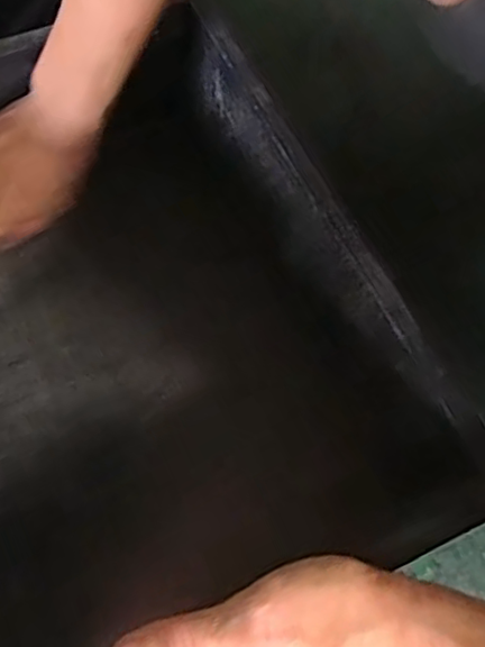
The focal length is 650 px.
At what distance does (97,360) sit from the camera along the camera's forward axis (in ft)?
1.354

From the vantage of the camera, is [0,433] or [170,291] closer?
[0,433]

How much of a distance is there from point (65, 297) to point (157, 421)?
4.06 inches

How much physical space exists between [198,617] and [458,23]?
51.1 cm

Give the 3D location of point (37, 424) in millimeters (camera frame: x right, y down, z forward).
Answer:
(-126, 60, 394)

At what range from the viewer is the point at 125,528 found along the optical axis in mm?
379

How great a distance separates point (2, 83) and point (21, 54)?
23 millimetres

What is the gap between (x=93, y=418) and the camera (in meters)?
0.402

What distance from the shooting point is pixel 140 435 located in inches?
15.85

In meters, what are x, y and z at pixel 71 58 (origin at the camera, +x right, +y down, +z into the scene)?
(-0.095, -0.147, 0.335)

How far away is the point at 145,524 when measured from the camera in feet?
1.250

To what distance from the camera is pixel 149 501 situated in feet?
1.270

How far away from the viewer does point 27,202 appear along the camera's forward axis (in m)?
0.375

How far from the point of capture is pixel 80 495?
384 millimetres

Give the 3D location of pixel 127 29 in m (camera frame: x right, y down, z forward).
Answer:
(-0.059, -0.150, 0.311)

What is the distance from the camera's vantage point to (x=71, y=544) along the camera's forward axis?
0.371m

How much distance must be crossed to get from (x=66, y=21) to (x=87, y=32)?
0.81 inches

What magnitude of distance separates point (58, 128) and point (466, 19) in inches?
14.96

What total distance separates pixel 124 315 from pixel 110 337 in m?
0.018
